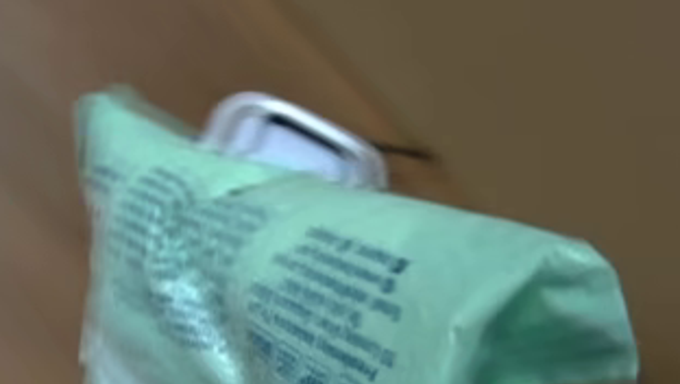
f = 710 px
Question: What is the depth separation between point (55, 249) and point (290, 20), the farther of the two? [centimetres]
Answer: 13.6 cm

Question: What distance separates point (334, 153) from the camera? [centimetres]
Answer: 38.9 cm

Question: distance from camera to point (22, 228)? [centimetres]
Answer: 38.4 cm

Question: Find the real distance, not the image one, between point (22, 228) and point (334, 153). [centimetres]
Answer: 17.4 cm

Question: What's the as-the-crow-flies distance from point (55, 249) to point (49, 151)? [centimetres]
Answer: 5.8 cm

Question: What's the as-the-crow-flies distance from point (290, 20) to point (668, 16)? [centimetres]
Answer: 26.0 cm

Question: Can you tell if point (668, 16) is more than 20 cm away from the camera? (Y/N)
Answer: Y

